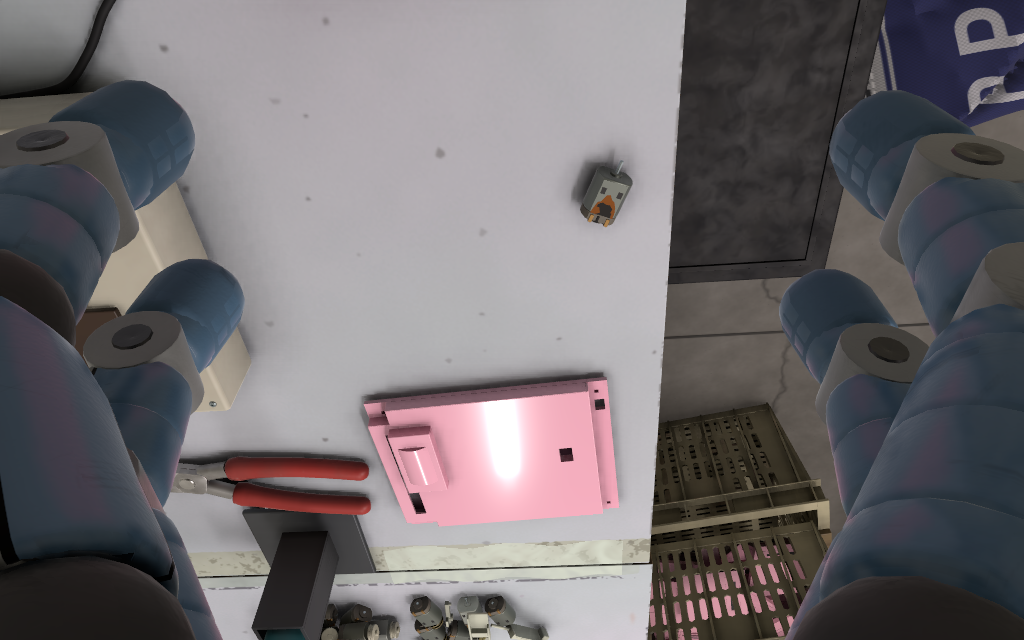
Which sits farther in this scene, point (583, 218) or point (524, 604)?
point (524, 604)

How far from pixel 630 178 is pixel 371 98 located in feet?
0.450

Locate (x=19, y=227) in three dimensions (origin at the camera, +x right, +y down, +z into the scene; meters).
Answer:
(-0.058, -0.011, 0.082)

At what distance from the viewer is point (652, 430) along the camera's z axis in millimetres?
483

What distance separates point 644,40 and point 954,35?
0.822 meters

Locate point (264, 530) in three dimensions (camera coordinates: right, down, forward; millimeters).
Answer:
(-200, 170, 556)

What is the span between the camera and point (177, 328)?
0.125 meters

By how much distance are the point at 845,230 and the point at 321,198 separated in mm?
1115

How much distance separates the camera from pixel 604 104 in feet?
1.118

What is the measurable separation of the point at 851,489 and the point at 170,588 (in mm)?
94

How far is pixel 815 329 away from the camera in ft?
0.433

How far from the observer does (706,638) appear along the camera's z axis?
115.0cm

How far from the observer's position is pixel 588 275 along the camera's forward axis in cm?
40.4

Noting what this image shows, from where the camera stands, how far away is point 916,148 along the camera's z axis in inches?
3.96

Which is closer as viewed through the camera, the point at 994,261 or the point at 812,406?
the point at 994,261

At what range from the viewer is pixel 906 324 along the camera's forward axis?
1365 millimetres

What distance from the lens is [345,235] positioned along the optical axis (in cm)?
39.0

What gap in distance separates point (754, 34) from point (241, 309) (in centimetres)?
74.0

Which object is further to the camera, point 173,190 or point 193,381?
point 173,190

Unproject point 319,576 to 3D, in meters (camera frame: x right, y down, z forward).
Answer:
(-0.148, 0.197, 0.530)

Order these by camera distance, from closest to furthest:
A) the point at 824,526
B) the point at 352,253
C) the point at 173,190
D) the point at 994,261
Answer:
the point at 994,261 → the point at 173,190 → the point at 352,253 → the point at 824,526

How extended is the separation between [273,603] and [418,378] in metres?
0.211

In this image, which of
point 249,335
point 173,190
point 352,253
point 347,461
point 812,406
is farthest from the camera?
point 812,406
